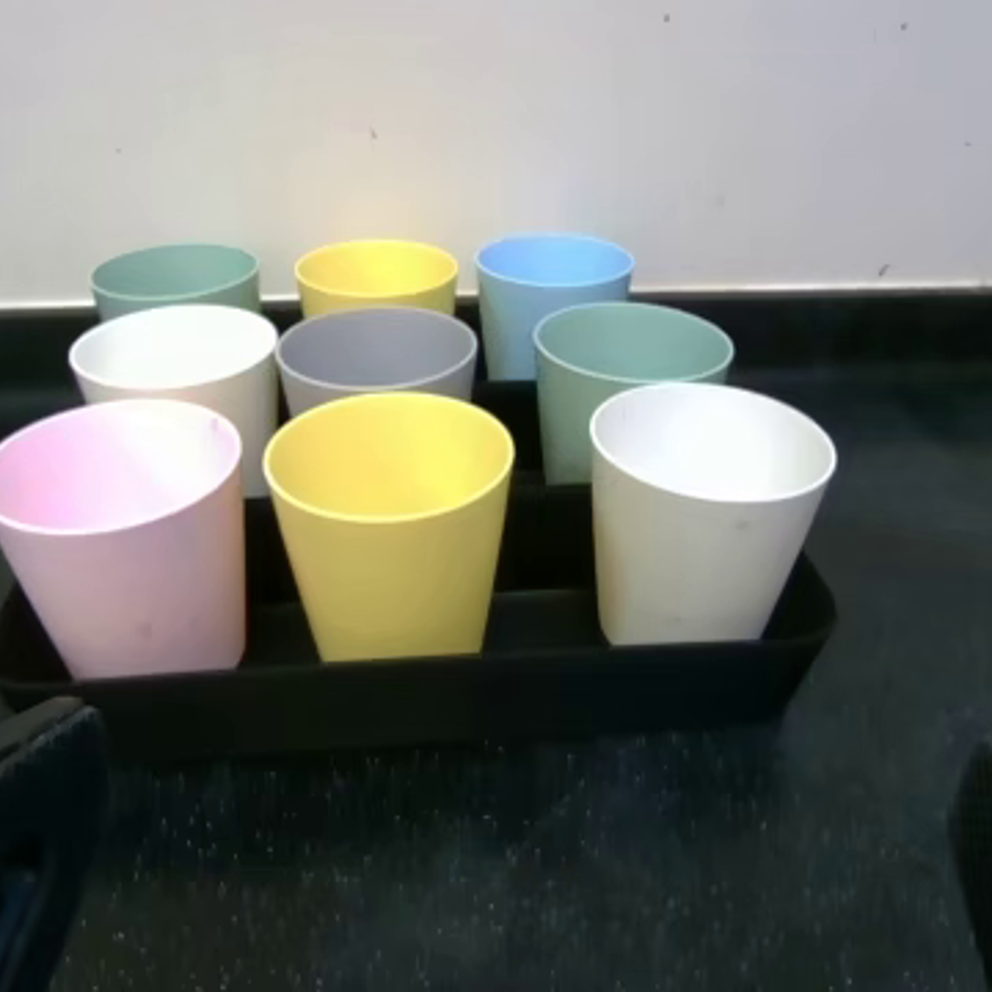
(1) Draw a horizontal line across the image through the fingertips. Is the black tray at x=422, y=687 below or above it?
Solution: above
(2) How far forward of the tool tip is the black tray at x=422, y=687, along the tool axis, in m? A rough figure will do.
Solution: 0.14 m
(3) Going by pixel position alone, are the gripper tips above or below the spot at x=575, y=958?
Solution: above
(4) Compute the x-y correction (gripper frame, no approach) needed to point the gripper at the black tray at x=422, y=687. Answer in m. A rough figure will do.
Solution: left: 0.03 m, then down: 0.09 m
